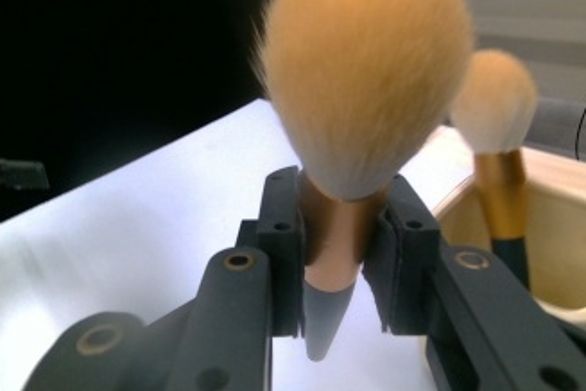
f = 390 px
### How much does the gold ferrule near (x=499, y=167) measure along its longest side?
approx. 44 mm

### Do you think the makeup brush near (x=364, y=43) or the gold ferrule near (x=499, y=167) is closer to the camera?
the makeup brush

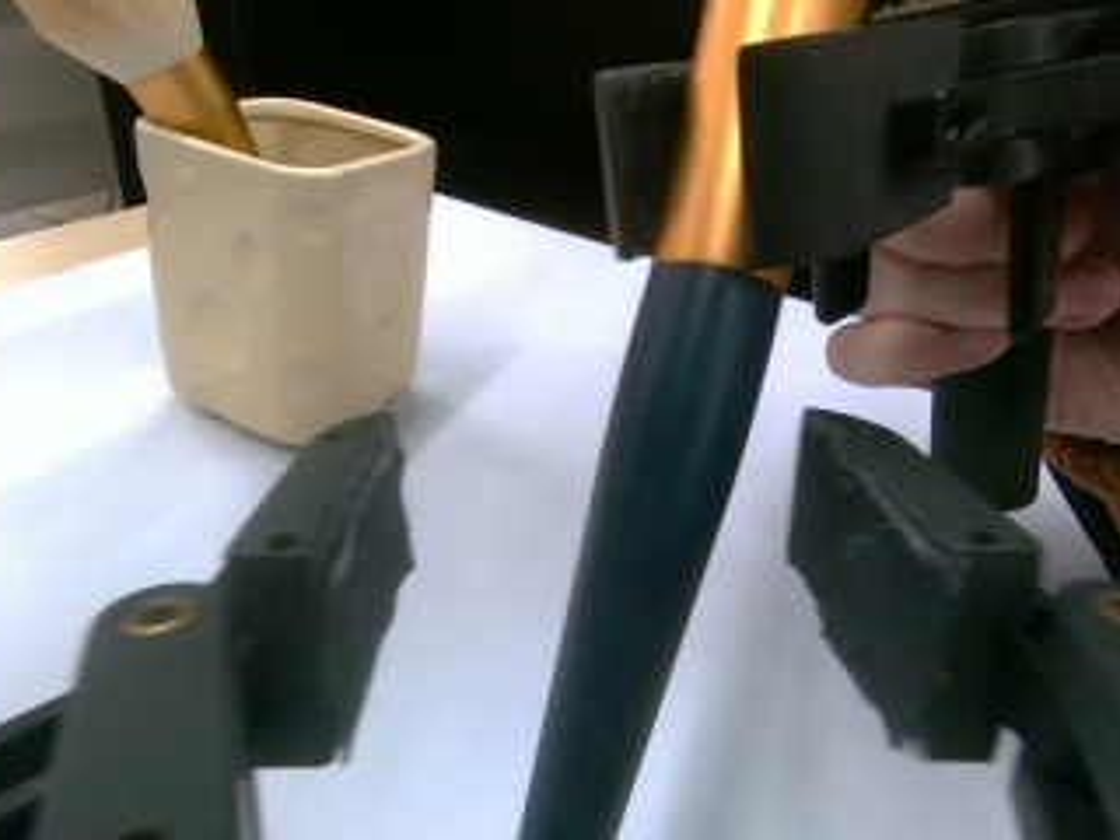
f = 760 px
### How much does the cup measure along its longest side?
approx. 137 mm

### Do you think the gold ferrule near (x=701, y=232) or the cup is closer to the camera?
the gold ferrule

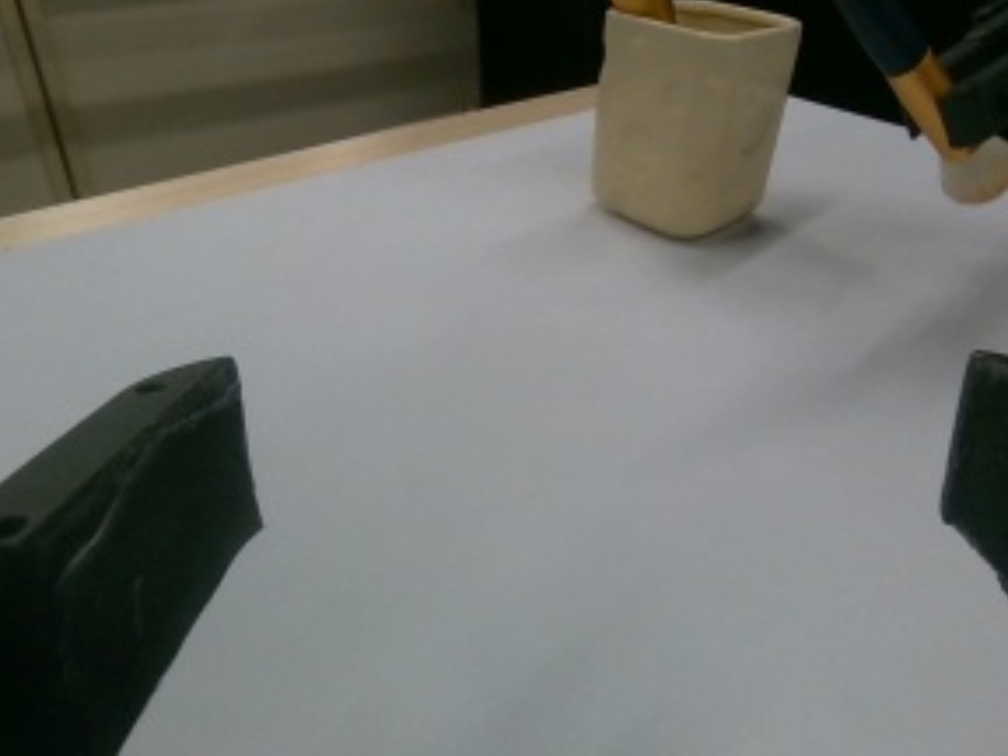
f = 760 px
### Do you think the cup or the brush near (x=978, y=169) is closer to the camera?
the brush

